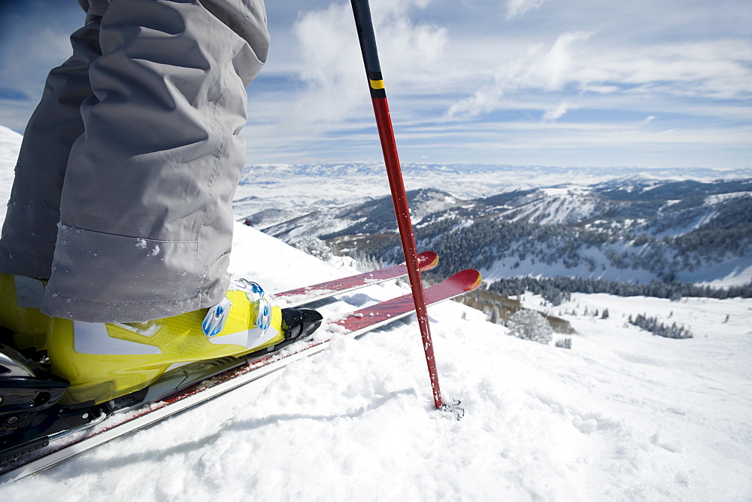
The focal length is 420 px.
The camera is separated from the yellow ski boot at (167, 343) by 0.45m.
